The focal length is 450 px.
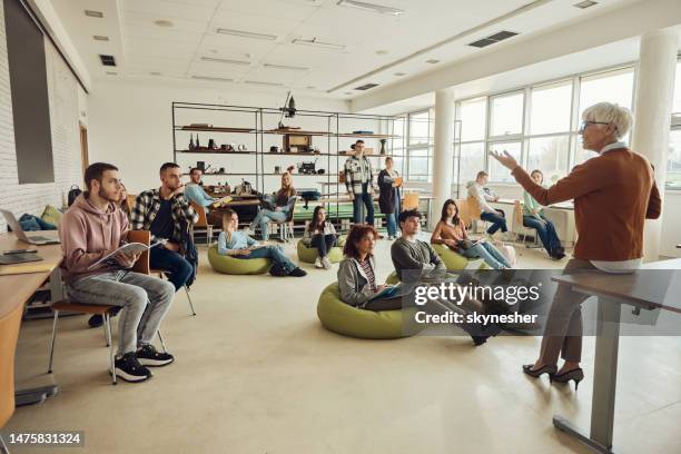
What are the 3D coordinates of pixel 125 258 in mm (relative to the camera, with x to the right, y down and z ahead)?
(-1340, 197, 2797)

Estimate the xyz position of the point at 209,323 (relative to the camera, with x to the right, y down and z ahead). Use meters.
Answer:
(-1.10, 0.81, 3.77)

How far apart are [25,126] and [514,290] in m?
5.24

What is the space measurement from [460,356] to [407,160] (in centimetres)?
1045

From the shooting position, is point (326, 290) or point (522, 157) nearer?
point (326, 290)

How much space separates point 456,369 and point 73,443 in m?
2.13

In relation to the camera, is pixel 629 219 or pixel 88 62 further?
pixel 88 62

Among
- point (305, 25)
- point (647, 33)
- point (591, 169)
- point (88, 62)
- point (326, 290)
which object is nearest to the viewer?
point (591, 169)

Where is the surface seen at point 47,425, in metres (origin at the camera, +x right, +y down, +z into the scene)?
(-1.46, 0.99, 2.23)

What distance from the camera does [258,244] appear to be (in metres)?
5.82

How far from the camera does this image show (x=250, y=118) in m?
12.0

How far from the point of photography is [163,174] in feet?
12.1

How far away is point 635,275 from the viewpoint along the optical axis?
7.05ft

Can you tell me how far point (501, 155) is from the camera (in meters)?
2.51

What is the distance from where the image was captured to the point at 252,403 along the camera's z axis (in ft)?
8.07

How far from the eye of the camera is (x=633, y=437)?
2125mm

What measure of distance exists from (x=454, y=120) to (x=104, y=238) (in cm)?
887

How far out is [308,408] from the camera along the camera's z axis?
240cm

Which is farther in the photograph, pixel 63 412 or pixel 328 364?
pixel 328 364

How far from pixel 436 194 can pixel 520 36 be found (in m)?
3.61

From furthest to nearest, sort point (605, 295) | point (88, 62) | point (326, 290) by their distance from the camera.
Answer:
point (88, 62) → point (326, 290) → point (605, 295)

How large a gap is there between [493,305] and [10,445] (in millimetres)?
3052

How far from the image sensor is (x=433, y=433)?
218cm
